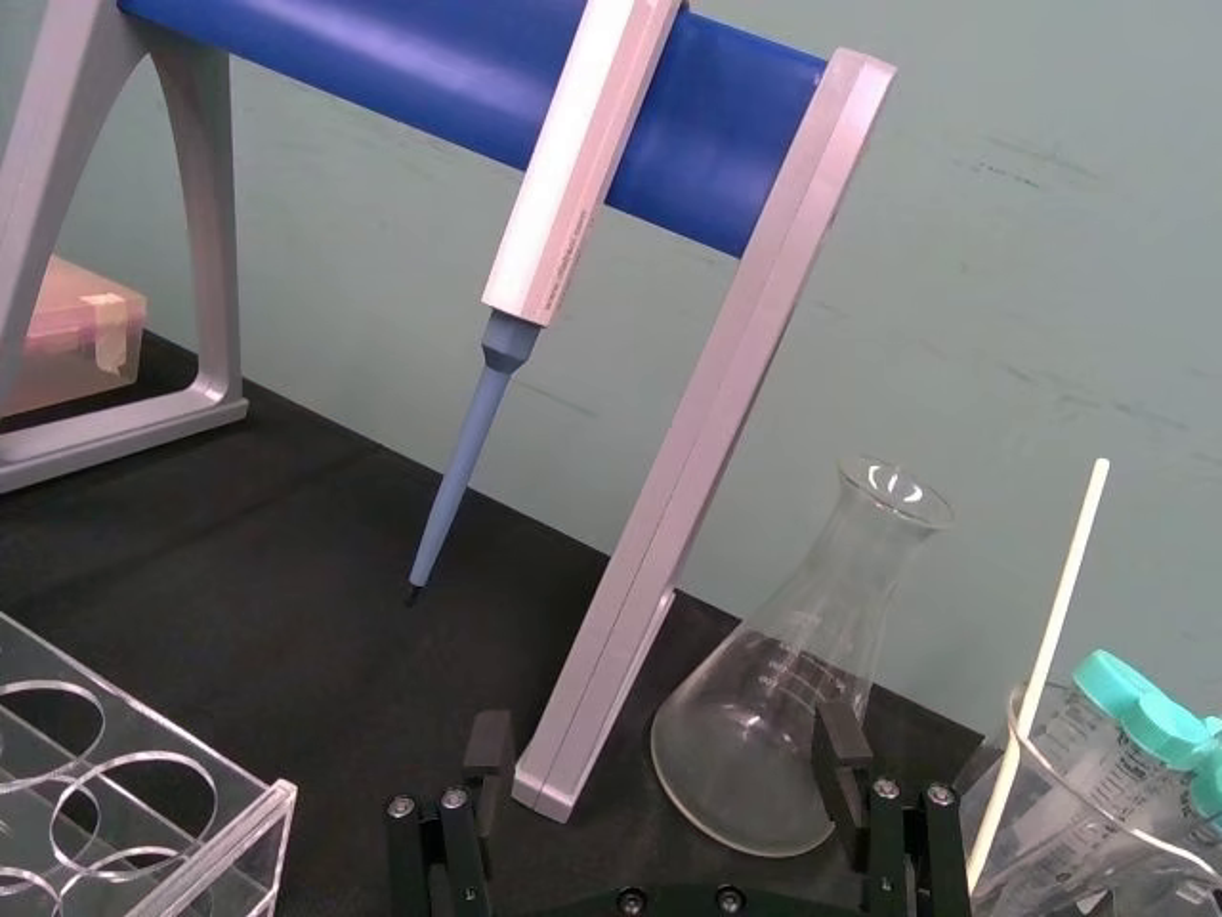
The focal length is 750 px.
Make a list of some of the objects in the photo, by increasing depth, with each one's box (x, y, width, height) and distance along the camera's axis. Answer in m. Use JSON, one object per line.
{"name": "white pipette", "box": [409, 0, 275, 604], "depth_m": 0.216}
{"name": "glass beaker", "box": [960, 684, 260, 233], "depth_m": 0.253}
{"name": "glass beaker", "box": [960, 650, 254, 231], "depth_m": 0.254}
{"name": "glass erlenmeyer flask", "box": [651, 458, 302, 400], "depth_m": 0.279}

